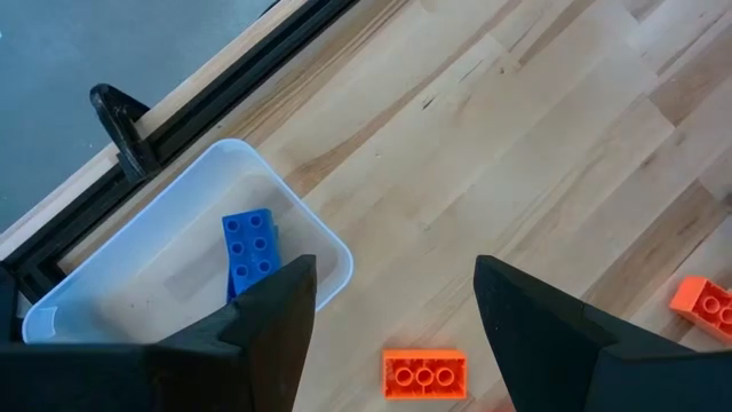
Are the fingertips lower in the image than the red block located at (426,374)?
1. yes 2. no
2.
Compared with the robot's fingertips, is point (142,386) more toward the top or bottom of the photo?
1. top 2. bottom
2.
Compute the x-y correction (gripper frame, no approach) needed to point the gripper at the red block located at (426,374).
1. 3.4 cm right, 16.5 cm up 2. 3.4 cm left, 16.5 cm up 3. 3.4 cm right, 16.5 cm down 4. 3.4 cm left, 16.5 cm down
3.
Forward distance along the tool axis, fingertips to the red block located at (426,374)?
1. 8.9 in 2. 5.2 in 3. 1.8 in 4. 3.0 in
2.
